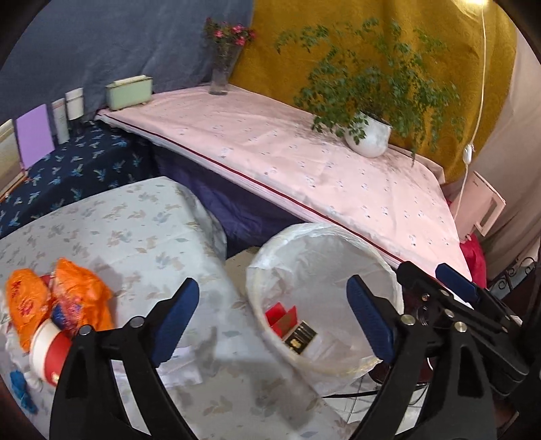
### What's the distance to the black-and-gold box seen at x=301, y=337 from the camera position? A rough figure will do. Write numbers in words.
seventeen inches

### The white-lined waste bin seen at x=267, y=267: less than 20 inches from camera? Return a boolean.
true

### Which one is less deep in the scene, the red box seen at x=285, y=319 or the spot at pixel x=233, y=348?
the spot at pixel x=233, y=348

